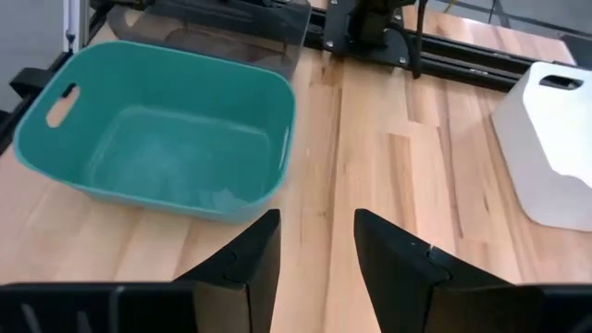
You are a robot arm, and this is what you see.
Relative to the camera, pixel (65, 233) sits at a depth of 10.4 in.
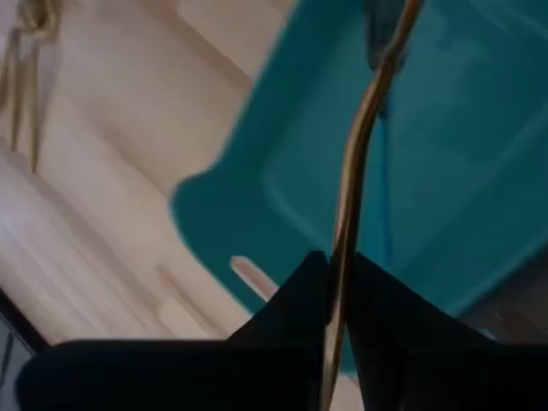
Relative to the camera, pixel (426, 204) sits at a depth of 8.6 in.
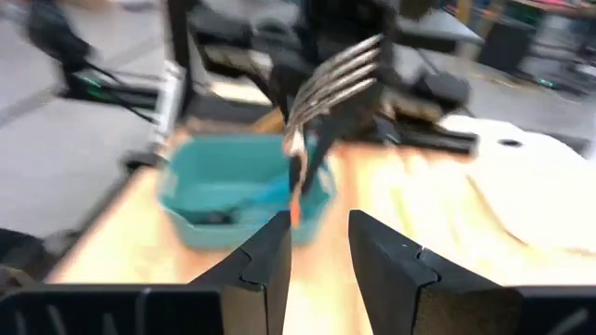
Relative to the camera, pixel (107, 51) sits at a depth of 117.9 in.
